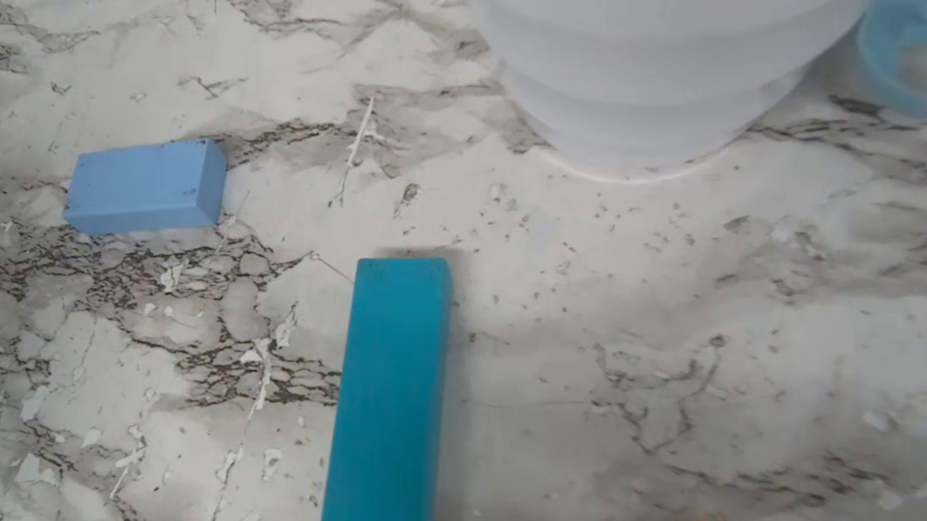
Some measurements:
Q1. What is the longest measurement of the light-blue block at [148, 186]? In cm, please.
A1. 6 centimeters.

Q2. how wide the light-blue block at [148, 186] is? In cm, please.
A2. 3 centimeters.

